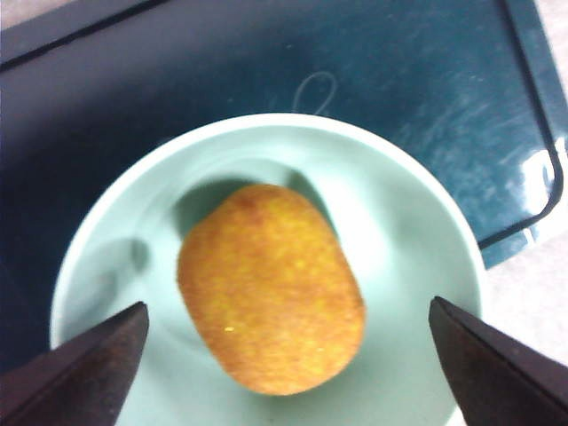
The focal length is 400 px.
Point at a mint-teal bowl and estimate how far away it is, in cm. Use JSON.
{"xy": [417, 223], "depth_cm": 13.5}
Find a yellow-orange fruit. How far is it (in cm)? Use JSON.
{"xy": [271, 287], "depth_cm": 12.3}
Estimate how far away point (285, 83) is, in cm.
16.4
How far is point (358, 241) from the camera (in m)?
0.17
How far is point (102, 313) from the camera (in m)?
0.13
